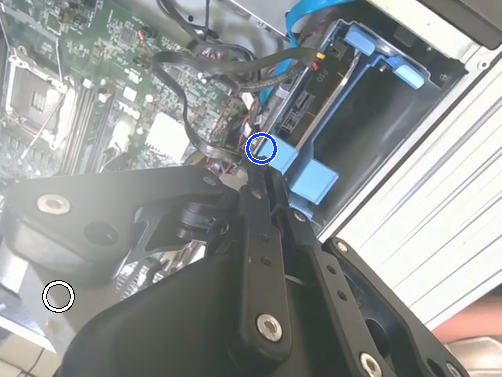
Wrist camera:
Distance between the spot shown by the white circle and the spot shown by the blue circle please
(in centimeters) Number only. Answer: 15.4
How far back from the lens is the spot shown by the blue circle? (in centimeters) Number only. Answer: 20.2
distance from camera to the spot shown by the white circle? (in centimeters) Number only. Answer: 6.3
